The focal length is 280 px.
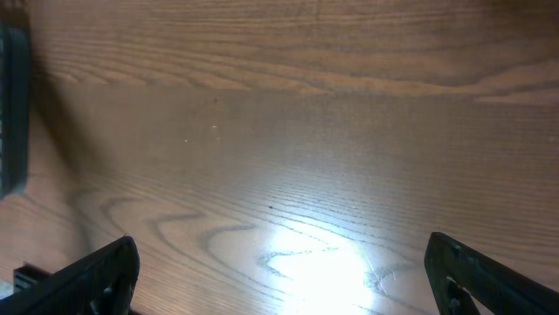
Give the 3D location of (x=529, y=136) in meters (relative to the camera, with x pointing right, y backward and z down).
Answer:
(0.238, -0.264, -0.019)

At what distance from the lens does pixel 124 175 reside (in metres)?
0.47

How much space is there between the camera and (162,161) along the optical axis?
0.43m

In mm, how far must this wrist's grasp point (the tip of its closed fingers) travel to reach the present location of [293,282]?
300

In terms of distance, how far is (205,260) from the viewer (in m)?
0.41

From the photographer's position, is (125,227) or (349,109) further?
(125,227)

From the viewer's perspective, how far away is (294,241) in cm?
36.0

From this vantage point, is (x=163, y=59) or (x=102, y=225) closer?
(x=163, y=59)

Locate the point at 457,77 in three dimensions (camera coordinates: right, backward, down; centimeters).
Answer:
(18.1, -28.2, -7.9)

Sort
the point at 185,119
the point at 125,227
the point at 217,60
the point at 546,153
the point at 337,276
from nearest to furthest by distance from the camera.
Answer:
the point at 546,153, the point at 337,276, the point at 217,60, the point at 185,119, the point at 125,227

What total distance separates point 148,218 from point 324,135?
31.2cm

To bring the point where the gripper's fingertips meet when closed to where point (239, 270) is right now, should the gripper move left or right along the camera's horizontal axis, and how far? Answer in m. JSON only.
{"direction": "left", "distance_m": 0.052}

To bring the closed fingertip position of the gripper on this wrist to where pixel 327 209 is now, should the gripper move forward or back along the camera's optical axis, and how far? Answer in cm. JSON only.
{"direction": "forward", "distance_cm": 24.6}

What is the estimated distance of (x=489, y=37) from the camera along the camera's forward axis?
270 mm

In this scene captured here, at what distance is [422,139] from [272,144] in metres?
0.17

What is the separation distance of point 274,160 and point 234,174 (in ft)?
0.20

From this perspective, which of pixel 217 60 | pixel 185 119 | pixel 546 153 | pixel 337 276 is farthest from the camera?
pixel 185 119

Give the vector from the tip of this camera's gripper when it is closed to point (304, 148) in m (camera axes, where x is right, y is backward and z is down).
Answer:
(0.034, -0.252, -0.045)

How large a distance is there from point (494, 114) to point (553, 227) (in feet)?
0.39

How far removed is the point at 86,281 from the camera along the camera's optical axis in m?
0.07

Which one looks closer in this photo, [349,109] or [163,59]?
[349,109]

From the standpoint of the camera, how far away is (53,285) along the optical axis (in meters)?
0.06

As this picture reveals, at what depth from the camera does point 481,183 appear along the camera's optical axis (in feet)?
0.92

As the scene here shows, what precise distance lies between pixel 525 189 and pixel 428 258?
0.25 metres

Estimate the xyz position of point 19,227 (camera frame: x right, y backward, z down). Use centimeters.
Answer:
(-54.3, -59.3, 14.9)

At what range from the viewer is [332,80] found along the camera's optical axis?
12.93 inches

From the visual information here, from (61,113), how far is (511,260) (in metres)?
0.69
